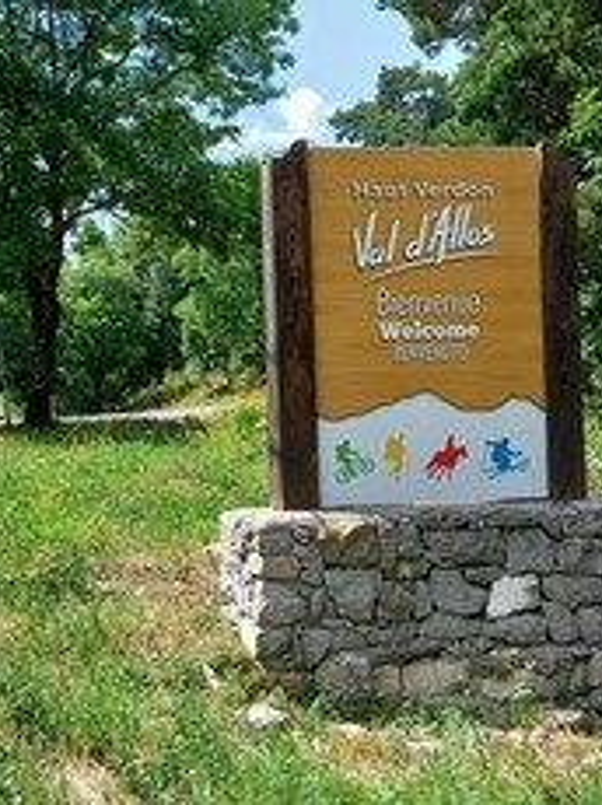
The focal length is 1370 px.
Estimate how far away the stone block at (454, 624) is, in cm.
746.5
